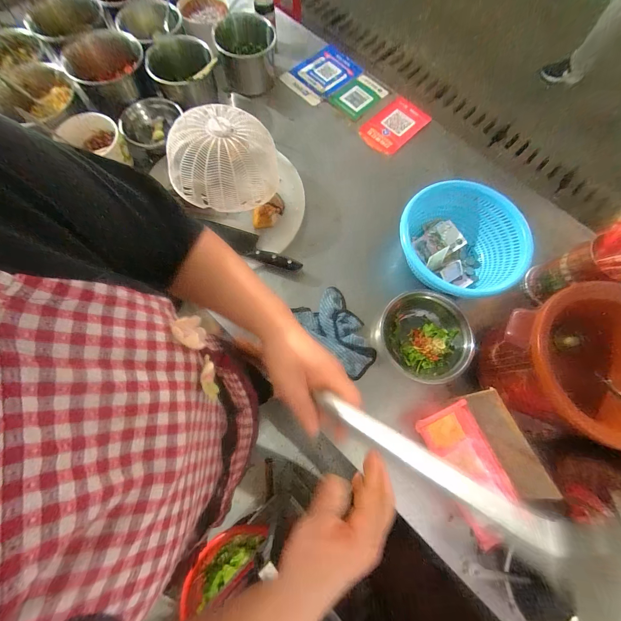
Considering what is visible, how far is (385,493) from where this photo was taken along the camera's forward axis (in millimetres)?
291

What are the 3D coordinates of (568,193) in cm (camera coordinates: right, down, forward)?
(188.1, -85.1, 208.5)

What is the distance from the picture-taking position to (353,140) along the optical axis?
793 millimetres

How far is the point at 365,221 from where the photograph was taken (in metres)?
0.74

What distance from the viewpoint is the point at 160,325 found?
22.7 cm

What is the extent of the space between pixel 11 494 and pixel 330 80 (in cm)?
107.2

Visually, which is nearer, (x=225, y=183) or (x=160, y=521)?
(x=160, y=521)

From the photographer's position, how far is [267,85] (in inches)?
33.07

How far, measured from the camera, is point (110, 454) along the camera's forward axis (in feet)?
0.58

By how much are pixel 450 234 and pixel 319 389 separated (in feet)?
1.82

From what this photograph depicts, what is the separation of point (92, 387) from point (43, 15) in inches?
46.40

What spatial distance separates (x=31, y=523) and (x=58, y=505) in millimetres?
11

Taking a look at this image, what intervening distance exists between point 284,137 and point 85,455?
0.89 meters

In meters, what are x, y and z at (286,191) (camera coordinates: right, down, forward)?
(-0.059, -0.294, 0.708)

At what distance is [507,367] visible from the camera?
482mm

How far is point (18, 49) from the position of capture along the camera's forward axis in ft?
2.40

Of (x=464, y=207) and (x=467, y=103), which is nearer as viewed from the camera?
(x=464, y=207)

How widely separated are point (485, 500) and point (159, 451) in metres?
0.21

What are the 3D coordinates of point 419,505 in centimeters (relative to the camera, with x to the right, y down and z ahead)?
(20.6, 36.8, 53.8)

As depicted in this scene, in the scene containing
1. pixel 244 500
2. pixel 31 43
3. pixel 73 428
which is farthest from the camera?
pixel 244 500

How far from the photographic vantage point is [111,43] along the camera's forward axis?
2.402 ft

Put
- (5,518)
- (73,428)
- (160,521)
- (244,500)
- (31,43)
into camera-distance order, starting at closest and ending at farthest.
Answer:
(5,518) < (73,428) < (160,521) < (31,43) < (244,500)

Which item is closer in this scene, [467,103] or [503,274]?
[503,274]
